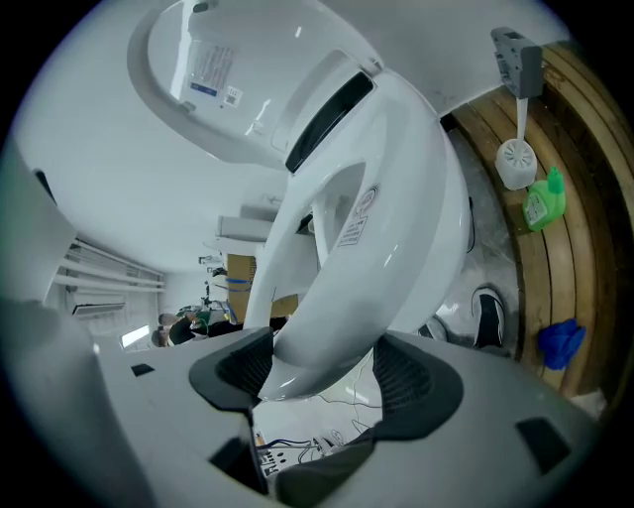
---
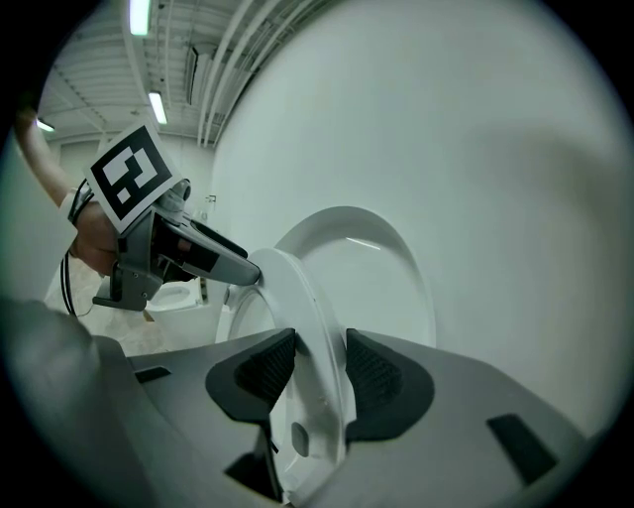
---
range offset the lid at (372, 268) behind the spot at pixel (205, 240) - 9.0 centimeters
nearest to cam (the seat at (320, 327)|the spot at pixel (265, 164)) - The seat at (320, 327)
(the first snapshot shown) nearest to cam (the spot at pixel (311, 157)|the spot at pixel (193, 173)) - The spot at pixel (311, 157)
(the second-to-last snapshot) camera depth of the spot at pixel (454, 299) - 46.4 centimeters
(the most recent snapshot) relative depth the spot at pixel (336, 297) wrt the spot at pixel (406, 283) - 7.0 centimeters
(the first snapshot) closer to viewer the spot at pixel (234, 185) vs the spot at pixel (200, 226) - The spot at pixel (234, 185)
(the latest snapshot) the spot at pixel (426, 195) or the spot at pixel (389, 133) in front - The spot at pixel (426, 195)
